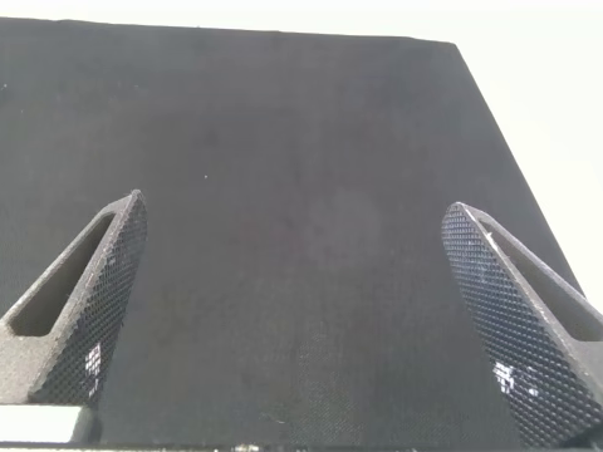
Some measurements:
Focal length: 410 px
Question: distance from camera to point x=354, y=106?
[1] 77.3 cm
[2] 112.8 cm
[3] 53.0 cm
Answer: 3

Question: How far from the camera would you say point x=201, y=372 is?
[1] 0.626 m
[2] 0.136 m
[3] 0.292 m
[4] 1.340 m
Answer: 3

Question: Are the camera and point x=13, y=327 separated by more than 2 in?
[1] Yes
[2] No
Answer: 1

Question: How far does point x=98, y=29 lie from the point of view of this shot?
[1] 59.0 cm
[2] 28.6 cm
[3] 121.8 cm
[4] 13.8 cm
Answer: 1

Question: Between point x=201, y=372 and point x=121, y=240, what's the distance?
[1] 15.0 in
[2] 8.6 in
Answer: 2

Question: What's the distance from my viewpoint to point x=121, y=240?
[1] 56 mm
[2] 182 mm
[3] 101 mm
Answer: 3

